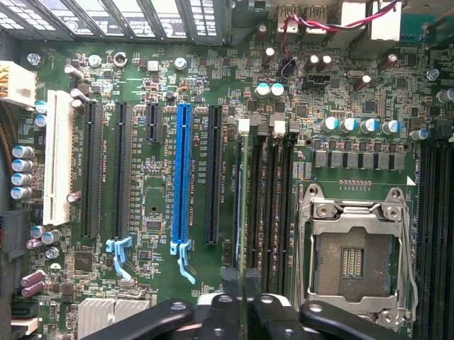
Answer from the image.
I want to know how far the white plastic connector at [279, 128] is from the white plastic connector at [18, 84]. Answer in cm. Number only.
16.6
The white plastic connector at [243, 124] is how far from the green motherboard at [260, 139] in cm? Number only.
1.4
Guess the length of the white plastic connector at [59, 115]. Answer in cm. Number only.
8.5
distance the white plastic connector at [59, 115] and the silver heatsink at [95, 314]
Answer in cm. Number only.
13.2
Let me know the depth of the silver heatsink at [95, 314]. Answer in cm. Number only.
18.0
